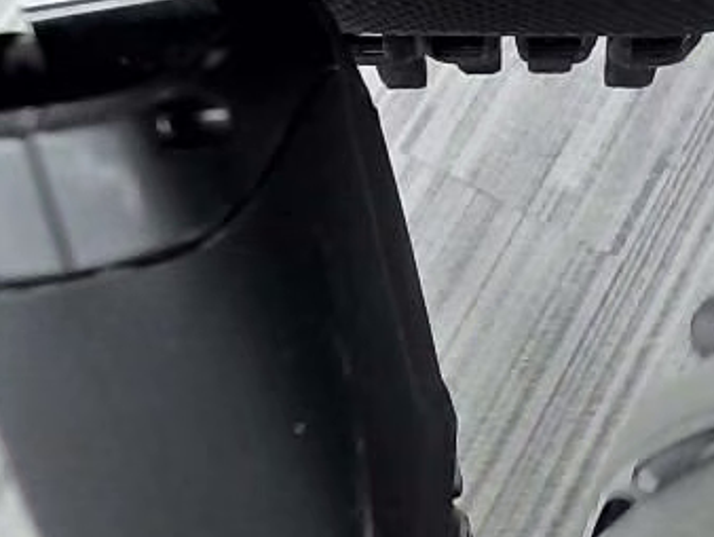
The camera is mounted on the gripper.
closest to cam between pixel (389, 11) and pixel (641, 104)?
Pixel (389, 11).
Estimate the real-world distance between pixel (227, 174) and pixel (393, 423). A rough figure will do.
3 cm.
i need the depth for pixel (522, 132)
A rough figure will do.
67 cm.
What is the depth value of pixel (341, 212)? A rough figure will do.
6 cm.
